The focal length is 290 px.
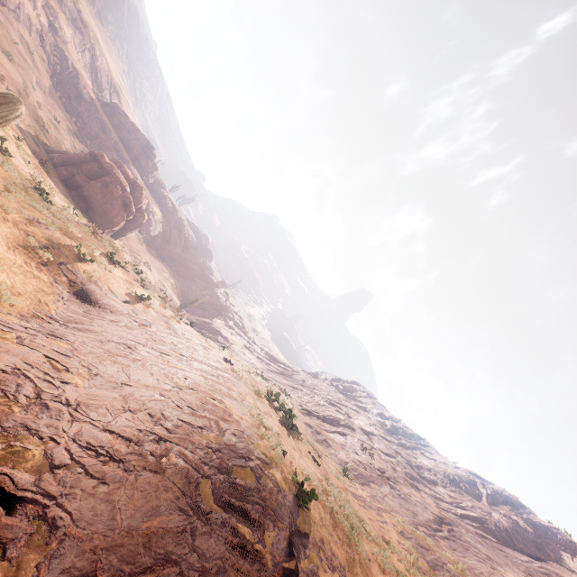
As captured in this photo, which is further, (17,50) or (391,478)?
(17,50)

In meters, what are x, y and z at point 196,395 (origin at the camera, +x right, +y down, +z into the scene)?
(-2.28, 2.66, 7.18)

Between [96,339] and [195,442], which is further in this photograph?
[96,339]

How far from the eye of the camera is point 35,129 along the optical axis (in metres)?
24.1

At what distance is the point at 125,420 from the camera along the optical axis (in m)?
5.12

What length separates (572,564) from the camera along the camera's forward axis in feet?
72.8

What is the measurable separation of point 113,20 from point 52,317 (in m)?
91.3

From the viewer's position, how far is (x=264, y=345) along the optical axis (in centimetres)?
5722

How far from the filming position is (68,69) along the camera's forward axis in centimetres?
4053

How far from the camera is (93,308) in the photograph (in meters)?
9.79

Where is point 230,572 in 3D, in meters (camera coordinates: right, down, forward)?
(-0.85, 4.16, 4.21)

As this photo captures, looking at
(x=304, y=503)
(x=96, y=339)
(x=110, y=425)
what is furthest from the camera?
(x=96, y=339)

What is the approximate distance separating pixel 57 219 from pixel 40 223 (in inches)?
79.4

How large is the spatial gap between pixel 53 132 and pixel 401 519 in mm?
43591

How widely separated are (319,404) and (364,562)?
76.3ft

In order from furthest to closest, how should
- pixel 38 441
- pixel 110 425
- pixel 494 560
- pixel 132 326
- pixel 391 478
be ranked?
pixel 391 478
pixel 494 560
pixel 132 326
pixel 110 425
pixel 38 441

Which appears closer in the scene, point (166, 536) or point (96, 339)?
point (166, 536)

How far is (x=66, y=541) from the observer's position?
327 centimetres

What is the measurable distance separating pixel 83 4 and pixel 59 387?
261 ft

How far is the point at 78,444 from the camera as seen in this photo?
13.9 ft

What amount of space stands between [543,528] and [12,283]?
131ft

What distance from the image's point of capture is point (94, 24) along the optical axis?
54938 millimetres

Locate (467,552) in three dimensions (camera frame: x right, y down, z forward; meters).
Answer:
(9.34, 13.76, 15.05)
